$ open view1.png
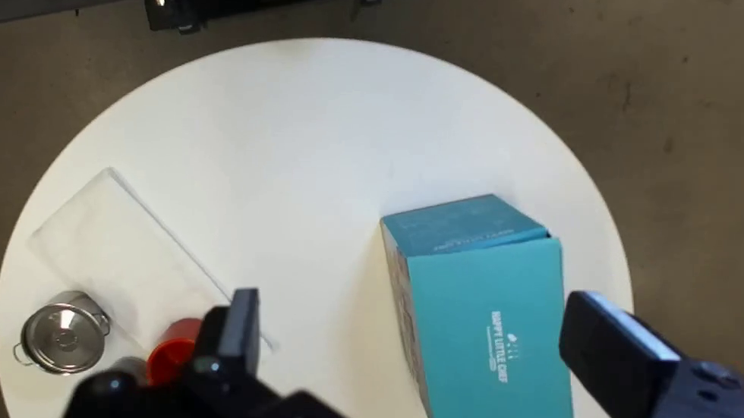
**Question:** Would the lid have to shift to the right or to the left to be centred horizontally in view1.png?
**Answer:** right

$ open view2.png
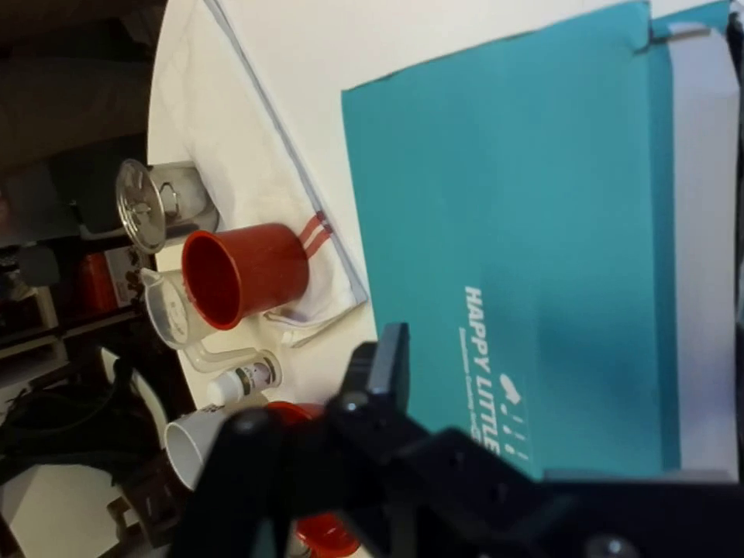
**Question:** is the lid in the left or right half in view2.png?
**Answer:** right

